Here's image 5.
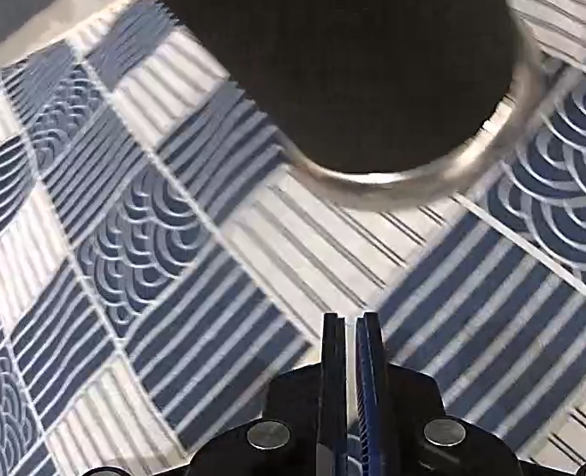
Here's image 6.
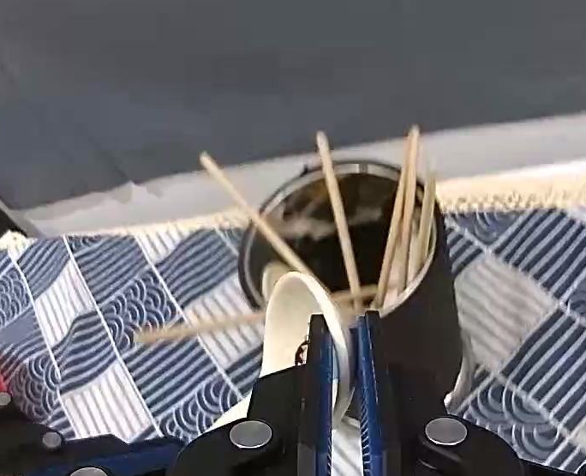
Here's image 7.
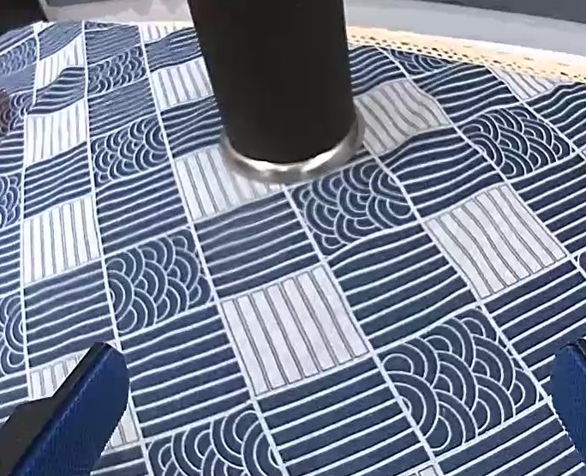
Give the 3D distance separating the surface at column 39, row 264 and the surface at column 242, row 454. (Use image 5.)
0.258 meters
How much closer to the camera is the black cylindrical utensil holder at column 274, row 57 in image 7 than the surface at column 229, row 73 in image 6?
0.132 meters
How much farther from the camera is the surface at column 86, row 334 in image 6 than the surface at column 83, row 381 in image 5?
0.243 meters
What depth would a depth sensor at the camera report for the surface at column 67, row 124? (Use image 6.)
0.527 meters
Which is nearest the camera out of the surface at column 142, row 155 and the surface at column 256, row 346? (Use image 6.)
the surface at column 256, row 346
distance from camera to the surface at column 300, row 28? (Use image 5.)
0.126 meters
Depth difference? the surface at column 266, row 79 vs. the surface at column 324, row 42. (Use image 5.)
0.022 meters
